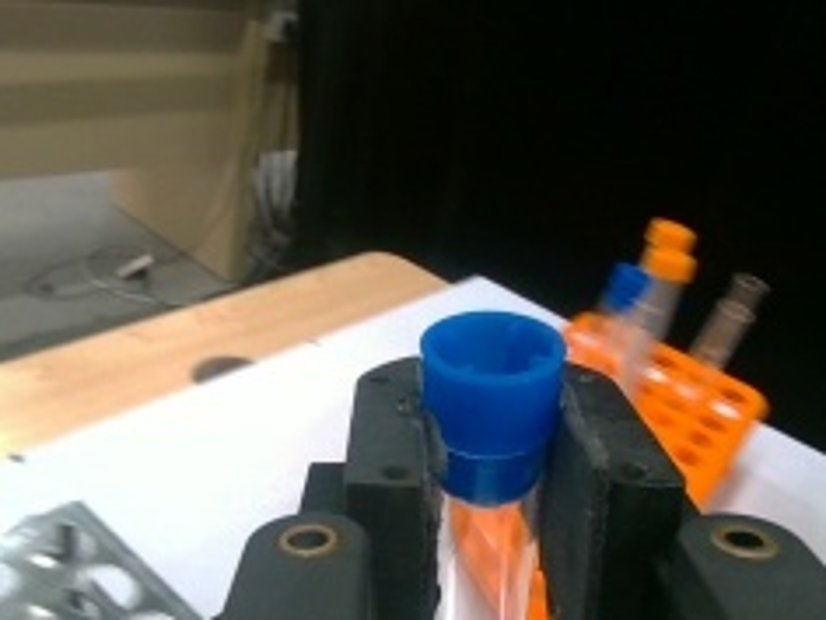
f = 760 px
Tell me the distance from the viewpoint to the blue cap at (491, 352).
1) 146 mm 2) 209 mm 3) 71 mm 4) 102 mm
4)
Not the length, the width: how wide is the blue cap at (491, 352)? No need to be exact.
16 mm.
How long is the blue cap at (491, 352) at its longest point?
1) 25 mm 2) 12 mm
1)
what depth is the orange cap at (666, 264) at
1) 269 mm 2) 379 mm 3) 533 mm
2)
